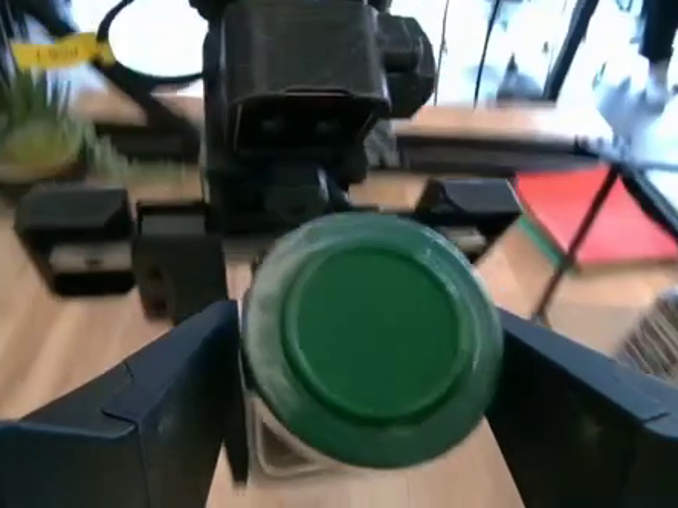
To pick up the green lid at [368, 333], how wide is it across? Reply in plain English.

It's about 1.7 in across.

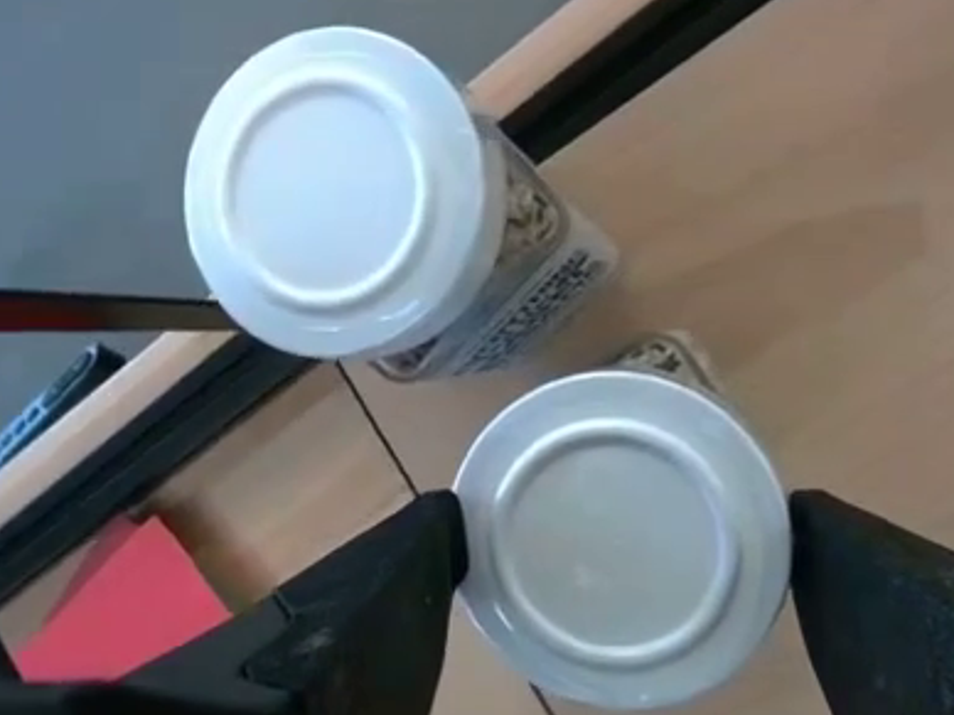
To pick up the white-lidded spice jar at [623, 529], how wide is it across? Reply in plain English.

It's about 1.6 in across.

